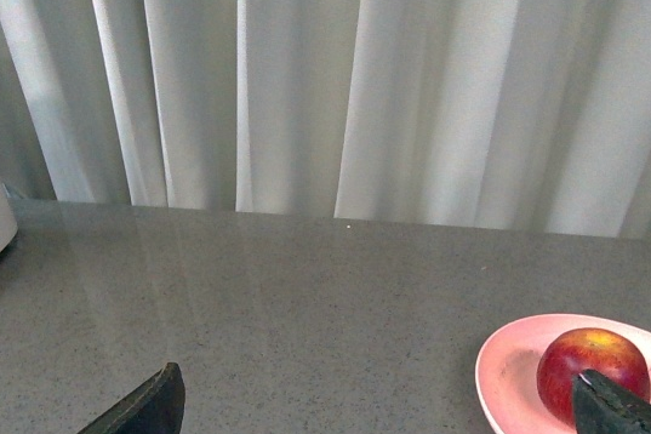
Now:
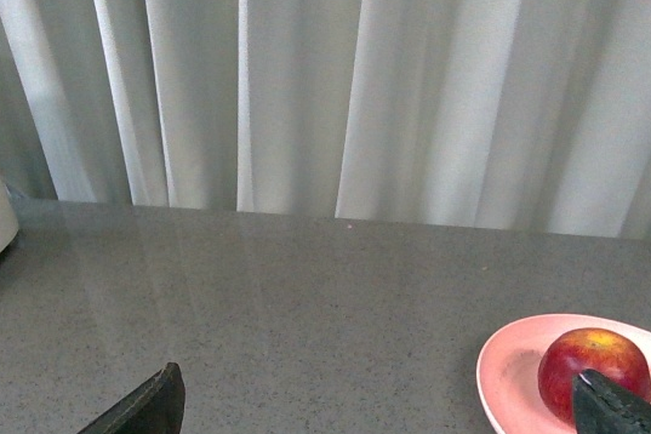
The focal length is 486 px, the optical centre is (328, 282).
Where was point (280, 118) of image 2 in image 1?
[279, 118]
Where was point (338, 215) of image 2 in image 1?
[337, 215]
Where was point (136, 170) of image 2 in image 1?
[135, 170]
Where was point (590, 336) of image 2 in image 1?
[589, 336]
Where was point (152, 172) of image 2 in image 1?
[151, 173]
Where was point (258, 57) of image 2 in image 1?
[257, 57]
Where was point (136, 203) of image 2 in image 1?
[135, 203]
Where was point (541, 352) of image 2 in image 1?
[540, 352]
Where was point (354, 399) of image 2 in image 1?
[353, 399]
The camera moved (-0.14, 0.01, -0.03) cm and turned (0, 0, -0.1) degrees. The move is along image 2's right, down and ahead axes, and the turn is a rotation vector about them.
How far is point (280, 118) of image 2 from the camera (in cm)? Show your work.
Same point in image 1: (279, 118)
Lens distortion: small
Corrected for the turn = (279, 118) rotated by (0, 0, 0.1) degrees = (279, 118)
Shift in x = 279 − 280 = -1 px, too small to triangulate
Depth by eye ≈ 66.8 cm
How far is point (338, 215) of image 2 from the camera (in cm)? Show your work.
Same point in image 1: (337, 215)
Lens distortion: small
Corrected for the turn = (337, 215) rotated by (0, 0, 0.1) degrees = (337, 215)
Shift in x = 337 − 338 = -1 px, too small to triangulate
Depth by eye ≈ 74.6 cm
